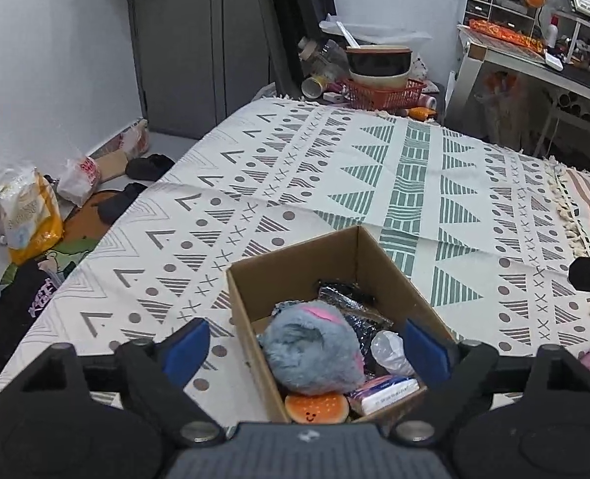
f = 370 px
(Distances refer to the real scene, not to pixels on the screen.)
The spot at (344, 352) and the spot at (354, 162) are 0.44 m apart.
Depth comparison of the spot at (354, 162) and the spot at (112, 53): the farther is the spot at (112, 53).
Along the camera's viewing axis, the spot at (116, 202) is 1.23 m out.
